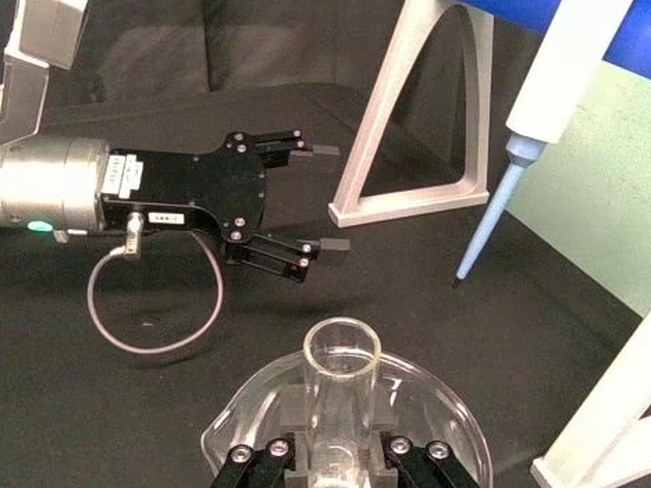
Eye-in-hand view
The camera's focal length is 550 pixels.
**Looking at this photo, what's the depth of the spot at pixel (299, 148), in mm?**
About 368 mm from the camera.

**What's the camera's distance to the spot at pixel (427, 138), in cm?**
Somewhere near 86.9 cm.

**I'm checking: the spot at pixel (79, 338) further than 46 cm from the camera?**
No.

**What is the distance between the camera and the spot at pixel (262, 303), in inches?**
Roughly 16.4 in from the viewpoint.

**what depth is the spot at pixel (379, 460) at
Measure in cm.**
The spot at pixel (379, 460) sits about 14.1 cm away.

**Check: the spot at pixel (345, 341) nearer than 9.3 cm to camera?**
No.

